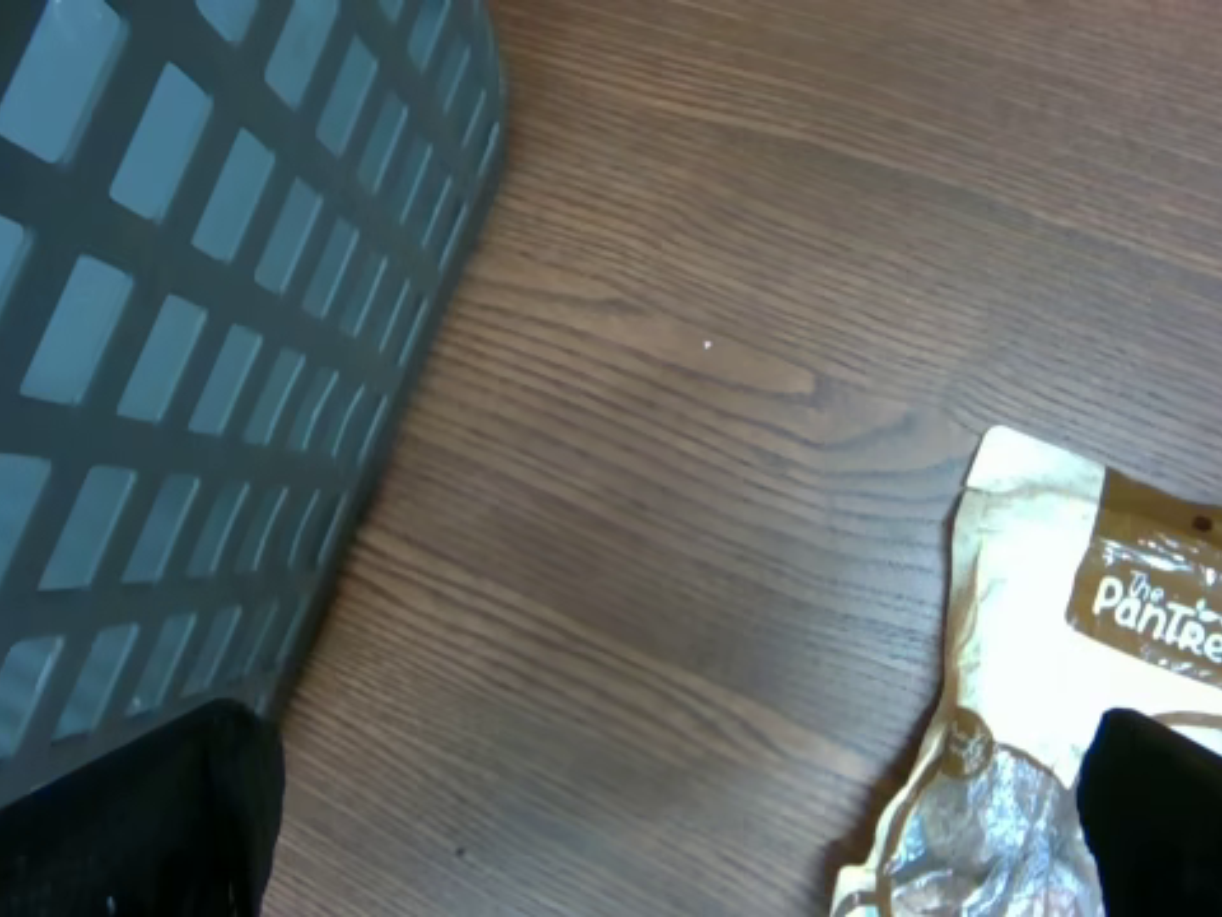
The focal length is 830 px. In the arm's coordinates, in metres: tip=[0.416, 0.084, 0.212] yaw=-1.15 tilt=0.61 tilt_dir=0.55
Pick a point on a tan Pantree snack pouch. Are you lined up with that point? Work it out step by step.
Tan Pantree snack pouch: pixel (1162, 607)
Spot straight below the gripper: (712, 635)
Offset right in the picture ≈ 0.152 m
Offset up in the picture ≈ 0.013 m
Picture right, in the arm's axes = (cos(yaw), sin(yaw)) = (cos(-1.15), sin(-1.15)) = (0.408, -0.913)
Picture up, in the arm's axes = (-sin(yaw), cos(yaw)) = (0.913, 0.408)
Move = offset right · picture right + offset up · picture up = 0.152 · (0.408, -0.913) + 0.013 · (0.913, 0.408) = (0.074, -0.133) m
New position = tip + move = (0.416, 0.084) + (0.074, -0.133) = (0.490, -0.049) m
Distance to move = √(0.074² + (-0.133)²) = 0.152 m
Lined up (within 0.02 m)? 0.152 ≥ 0.02, so no
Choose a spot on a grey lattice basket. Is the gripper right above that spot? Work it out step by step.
Grey lattice basket: pixel (171, 182)
Spot straight below the gripper: (712, 635)
Offset right in the picture ≈ -0.095 m
Offset up in the picture ≈ 0.092 m
Picture right, in the arm's axes = (cos(yaw), sin(yaw)) = (cos(-1.15), sin(-1.15)) = (0.408, -0.913)
Picture up, in the arm's axes = (-sin(yaw), cos(yaw)) = (0.913, 0.408)
Move = offset right · picture right + offset up · picture up = -0.095 · (0.408, -0.913) + 0.092 · (0.913, 0.408) = (0.045, 0.124) m
New position = tip + move = (0.416, 0.084) + (0.045, 0.124) = (0.461, 0.208) m
Distance to move = √(0.045² + 0.124²) = 0.132 m
Lined up (within 0.02 m)? 0.132 ≥ 0.02, so no
